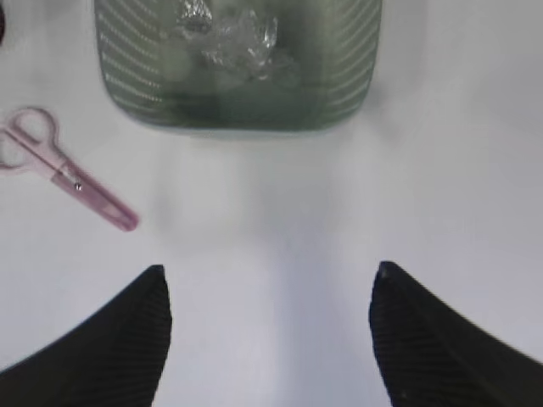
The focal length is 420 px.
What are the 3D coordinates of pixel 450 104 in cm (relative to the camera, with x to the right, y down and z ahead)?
(13.3, -6.2, 31.4)

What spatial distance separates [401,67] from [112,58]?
0.204 m

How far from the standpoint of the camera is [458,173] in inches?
12.29

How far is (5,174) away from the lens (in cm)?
30.9

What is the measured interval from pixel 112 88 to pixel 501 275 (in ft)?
0.964

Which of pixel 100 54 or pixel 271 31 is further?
pixel 271 31

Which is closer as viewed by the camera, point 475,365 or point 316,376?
point 475,365

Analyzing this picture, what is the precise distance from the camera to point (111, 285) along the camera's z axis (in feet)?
1.009

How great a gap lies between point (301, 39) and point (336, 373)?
24.7 cm

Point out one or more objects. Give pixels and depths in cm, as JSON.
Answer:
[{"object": "green basket", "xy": [339, 85], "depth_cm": 28.2}, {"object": "crumpled plastic sheet", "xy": [224, 35], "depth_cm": 31.1}]

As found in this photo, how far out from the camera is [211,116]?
30.7cm

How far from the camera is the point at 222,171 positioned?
0.311 metres

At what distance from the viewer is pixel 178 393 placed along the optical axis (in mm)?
306

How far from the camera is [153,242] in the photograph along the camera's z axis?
30.9cm

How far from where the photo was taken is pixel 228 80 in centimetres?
31.0

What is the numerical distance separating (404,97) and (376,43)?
99 mm

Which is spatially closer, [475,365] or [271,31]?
[475,365]

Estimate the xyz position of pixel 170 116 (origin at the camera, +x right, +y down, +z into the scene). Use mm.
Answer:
(-71, -49, 288)
